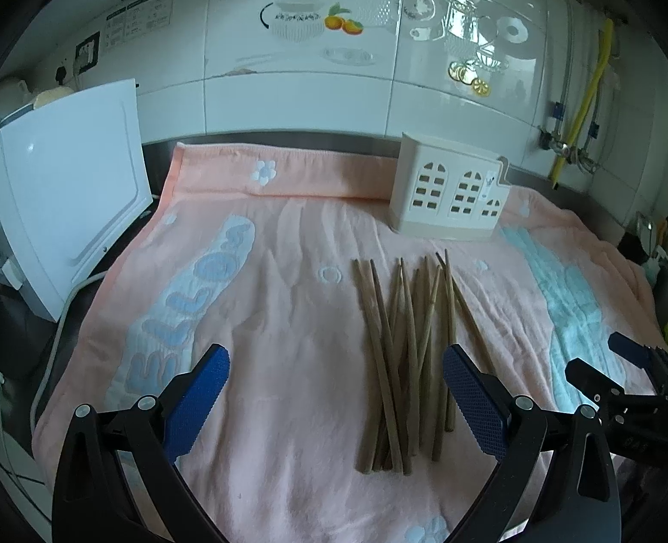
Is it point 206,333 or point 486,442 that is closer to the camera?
point 486,442

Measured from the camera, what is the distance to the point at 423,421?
177 mm

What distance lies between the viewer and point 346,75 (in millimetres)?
355

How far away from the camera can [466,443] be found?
0.16m

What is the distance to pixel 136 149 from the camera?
0.31 meters

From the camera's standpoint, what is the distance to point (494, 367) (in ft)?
0.70

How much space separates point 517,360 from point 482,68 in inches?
19.64

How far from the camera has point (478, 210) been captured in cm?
36.1

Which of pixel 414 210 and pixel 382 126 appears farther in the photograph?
pixel 382 126

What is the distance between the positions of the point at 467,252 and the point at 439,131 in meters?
0.24

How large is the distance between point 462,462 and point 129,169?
1.817ft

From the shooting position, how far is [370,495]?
13.2cm

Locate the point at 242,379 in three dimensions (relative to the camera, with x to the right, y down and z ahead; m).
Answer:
(-0.075, 0.088, 0.194)

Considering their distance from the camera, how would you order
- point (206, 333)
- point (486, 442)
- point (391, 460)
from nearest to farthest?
point (486, 442) < point (391, 460) < point (206, 333)

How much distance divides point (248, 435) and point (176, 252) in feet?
0.85

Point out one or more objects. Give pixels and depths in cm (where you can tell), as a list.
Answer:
- white appliance (67, 197)
- pink towel (291, 339): 23.0 cm
- white house-shaped utensil holder (449, 195): 34.3 cm

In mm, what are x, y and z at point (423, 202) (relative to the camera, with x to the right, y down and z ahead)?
(127, -98, 353)

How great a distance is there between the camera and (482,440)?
66mm
